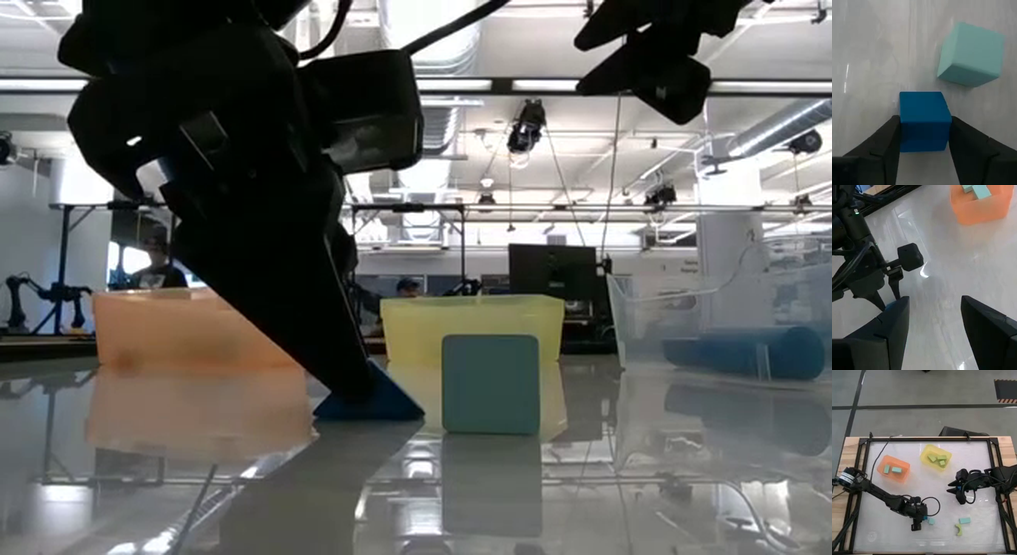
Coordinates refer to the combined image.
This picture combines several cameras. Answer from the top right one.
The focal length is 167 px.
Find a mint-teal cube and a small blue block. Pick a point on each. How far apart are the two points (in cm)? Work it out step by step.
Mint-teal cube: at (969, 55), depth ~ 8.9 cm
Small blue block: at (923, 108), depth ~ 9.7 cm
Gap in the image plane ~ 3.8 cm
Depth gap = 9.7 - 8.9 = 0.8 cm
Distance = sqrt(gap in the image plane**2 + depth gap**2) = sqrt(3.8**2 + 0.8**2) = 3.9 cm
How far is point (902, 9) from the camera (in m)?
0.121
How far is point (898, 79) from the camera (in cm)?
11.1
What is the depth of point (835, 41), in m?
0.109
